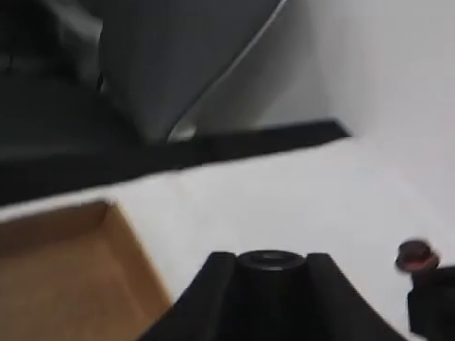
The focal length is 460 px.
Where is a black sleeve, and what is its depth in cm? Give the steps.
Location: (268, 286)
Opposite edges: (236, 328), (304, 331)
Apparent size = sqrt((304 - 236)^2 + (331 - 328)^2) = 68 px
Physical size ≈ 1.5 cm
Distance from the camera = focal length * physical size / apparent size = 460 * 1.5 / 68 = 10.1 cm
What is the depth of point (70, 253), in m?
0.455
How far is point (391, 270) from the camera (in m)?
0.621
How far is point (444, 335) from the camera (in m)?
0.215
